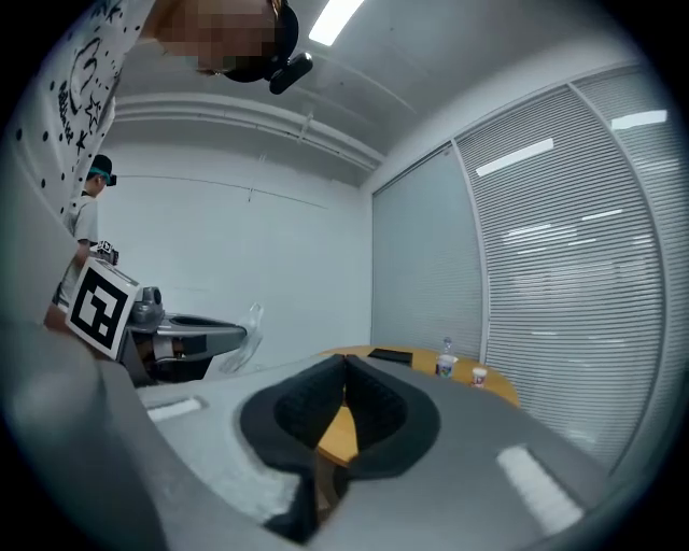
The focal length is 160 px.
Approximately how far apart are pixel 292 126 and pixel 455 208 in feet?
5.789

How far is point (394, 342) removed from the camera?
54.68 inches

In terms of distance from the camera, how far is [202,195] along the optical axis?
1227mm

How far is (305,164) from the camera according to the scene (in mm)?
1827

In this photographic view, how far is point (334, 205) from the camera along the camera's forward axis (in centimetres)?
194.9

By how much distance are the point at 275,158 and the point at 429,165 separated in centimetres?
172.3

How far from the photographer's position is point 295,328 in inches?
60.45

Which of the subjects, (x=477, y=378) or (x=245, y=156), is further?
(x=245, y=156)

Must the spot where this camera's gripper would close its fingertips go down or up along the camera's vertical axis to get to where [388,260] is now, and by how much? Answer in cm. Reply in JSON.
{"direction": "up", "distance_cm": 18.3}

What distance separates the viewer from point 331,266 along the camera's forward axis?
1816 mm

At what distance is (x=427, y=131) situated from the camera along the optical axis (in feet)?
3.923

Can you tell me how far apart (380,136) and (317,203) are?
1371mm

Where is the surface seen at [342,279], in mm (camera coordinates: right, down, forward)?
(-35, 61, 1865)

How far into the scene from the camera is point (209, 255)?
123.3 centimetres

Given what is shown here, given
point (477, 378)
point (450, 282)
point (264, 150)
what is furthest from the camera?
point (264, 150)

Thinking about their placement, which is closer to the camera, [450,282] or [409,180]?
[450,282]

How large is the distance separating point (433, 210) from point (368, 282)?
3.183 ft

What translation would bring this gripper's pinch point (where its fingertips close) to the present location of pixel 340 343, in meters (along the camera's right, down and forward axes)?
(-0.052, 0.734, 1.633)

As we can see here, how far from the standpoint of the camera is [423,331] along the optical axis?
1.159m

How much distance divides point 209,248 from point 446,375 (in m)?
1.935

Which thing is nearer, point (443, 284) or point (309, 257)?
point (443, 284)

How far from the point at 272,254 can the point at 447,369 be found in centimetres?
161.5

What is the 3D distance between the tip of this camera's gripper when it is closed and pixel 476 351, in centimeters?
116.5

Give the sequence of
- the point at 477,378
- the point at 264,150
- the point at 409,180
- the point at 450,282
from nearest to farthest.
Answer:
the point at 477,378 < the point at 450,282 < the point at 409,180 < the point at 264,150

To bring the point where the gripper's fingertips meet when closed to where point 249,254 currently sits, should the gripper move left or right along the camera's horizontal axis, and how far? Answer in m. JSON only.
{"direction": "left", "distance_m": 0.919}

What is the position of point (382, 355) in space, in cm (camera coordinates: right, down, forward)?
(18.2, 40.6, 74.6)

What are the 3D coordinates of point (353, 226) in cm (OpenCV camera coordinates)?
(9.9, -61.3, 204.3)
